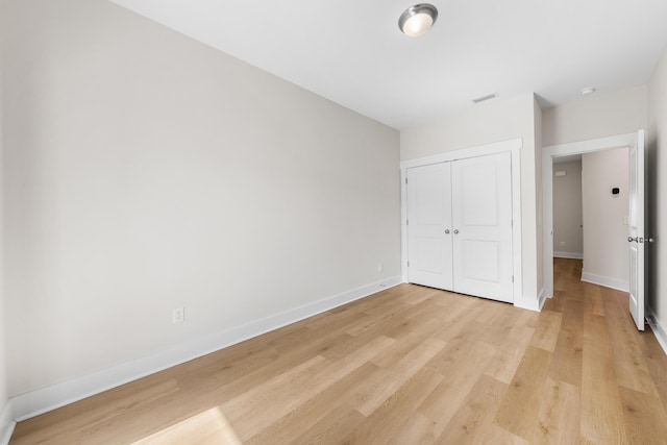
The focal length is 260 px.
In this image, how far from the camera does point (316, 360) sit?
2.05 meters

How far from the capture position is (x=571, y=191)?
21.6 feet

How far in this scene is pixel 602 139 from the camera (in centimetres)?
309

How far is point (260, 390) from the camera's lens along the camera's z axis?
1.70 meters

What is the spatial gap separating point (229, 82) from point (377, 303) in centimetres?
294

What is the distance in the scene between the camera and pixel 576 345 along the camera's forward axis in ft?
7.18

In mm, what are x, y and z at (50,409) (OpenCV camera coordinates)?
(-1697, 1119, 1537)

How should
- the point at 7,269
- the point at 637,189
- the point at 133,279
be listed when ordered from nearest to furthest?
1. the point at 7,269
2. the point at 133,279
3. the point at 637,189

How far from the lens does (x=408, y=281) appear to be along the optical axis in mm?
4289

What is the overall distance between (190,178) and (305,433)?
1929 mm

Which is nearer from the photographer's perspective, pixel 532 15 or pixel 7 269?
pixel 7 269

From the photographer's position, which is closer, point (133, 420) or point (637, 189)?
point (133, 420)

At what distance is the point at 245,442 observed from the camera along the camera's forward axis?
1304 millimetres

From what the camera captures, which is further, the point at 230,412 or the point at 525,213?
the point at 525,213

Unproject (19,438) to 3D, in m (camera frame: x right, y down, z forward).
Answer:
(-1.64, 1.13, 1.34)

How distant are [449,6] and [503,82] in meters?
1.46

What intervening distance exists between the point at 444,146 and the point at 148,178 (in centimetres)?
365

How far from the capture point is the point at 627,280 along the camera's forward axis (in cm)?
376

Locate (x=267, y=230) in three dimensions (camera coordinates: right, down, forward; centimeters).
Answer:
(-67, 8, 259)

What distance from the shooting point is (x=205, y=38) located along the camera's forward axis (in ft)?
6.92

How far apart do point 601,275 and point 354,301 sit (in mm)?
4076

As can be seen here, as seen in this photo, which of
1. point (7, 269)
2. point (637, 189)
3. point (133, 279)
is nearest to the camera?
point (7, 269)

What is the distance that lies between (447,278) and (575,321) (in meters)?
1.42
